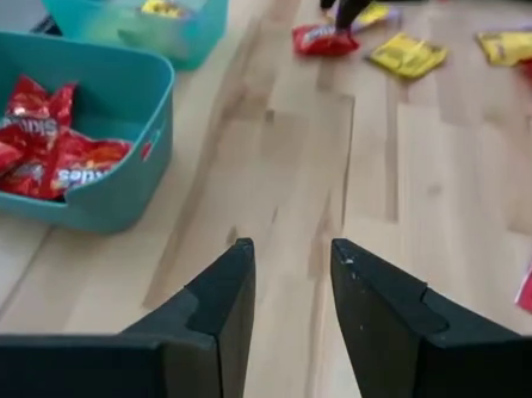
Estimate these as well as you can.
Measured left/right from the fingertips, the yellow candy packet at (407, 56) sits 16 cm right.
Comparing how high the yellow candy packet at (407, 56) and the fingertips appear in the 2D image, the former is higher.
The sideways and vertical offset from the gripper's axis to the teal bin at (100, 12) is 18 cm left and 9 cm up.
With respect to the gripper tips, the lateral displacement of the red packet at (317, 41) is 6 cm right.
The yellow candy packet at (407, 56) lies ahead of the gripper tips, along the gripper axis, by 37 cm.
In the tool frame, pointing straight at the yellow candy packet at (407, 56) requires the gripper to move up.
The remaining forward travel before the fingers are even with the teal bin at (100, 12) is 34 cm.
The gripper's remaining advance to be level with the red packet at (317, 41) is 38 cm.
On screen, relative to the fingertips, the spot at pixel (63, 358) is lower.
